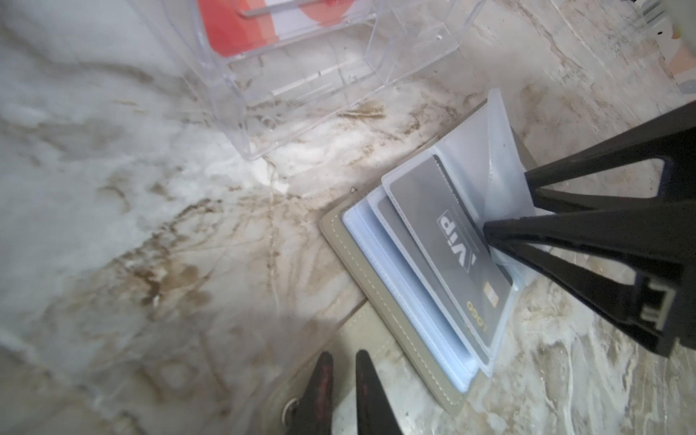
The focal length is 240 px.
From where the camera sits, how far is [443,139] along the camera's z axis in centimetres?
13.4

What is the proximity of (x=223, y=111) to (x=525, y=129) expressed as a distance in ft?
0.759

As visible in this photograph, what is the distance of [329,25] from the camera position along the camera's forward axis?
0.110m

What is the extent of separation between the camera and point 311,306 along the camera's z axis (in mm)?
104

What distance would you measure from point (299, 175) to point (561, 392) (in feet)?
0.639

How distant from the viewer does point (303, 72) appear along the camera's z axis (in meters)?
0.133

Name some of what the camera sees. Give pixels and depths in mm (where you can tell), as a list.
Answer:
- clear tray (301, 94)
- black VIP card (452, 244): 119 mm

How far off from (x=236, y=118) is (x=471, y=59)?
199 millimetres

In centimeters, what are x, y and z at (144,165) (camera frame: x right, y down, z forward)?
(-7.7, -2.2, 9.4)

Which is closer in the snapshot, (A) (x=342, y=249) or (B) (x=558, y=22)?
(A) (x=342, y=249)

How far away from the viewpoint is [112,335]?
0.259ft

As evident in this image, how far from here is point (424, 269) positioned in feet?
0.350

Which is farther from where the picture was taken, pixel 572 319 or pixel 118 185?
pixel 572 319

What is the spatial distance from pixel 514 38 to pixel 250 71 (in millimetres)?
267

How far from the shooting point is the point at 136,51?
102mm

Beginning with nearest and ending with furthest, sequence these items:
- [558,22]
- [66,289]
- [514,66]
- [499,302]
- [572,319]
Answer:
[66,289] → [499,302] → [572,319] → [514,66] → [558,22]

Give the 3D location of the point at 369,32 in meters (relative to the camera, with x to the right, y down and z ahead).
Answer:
(0.017, -0.121, 0.162)

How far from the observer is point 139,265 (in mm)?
86
